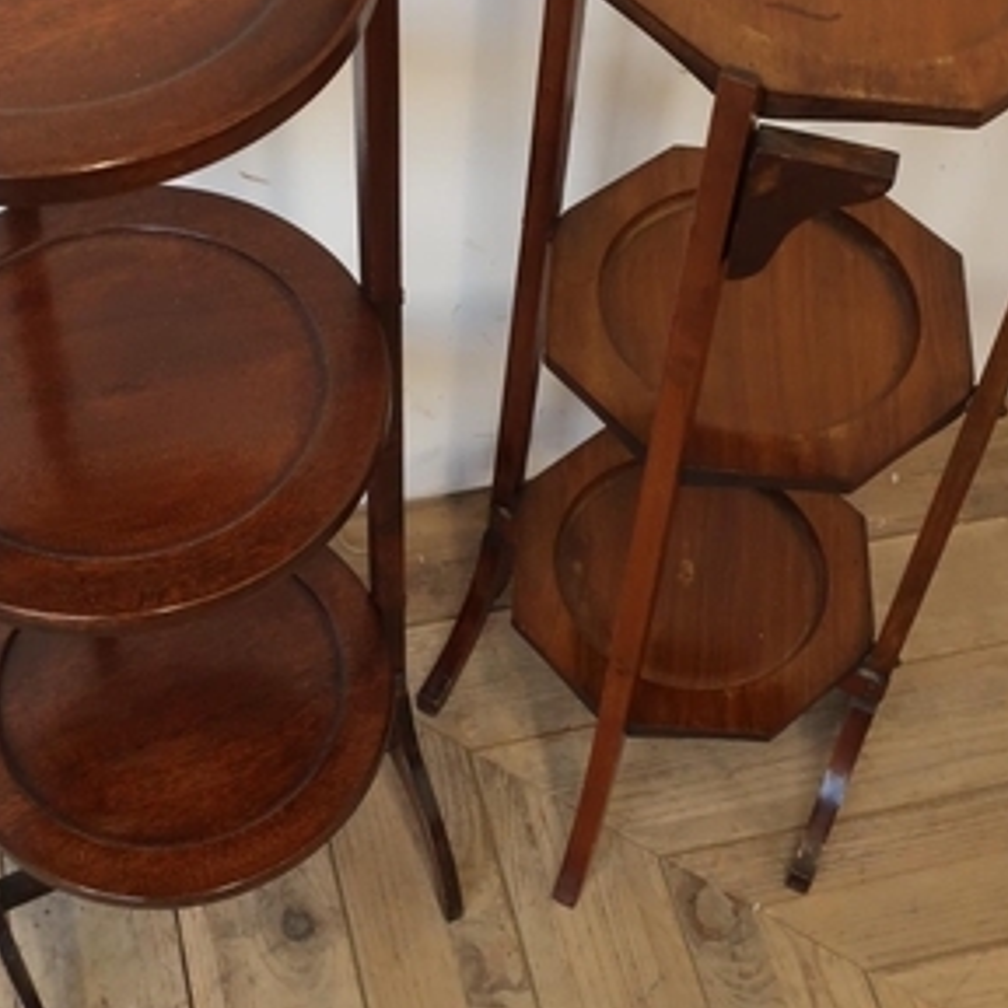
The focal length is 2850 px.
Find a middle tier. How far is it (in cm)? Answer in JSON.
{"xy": [117, 411], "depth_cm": 135.8}
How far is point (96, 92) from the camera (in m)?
1.112
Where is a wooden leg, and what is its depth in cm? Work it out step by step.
Pixel: (666, 460)
Edge pixels: (575, 901), (743, 82)
Size in the image = √((743 - 575)² + (901 - 82)²) = 836 px
Physical size ≈ 38.5 cm
Depth = focal length · physical size / size in the image = 2850 · 38.5 / 836 = 131.2 cm
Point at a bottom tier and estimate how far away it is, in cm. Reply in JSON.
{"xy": [176, 740], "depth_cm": 151.1}
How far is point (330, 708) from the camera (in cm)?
152.4
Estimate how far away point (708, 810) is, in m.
1.735
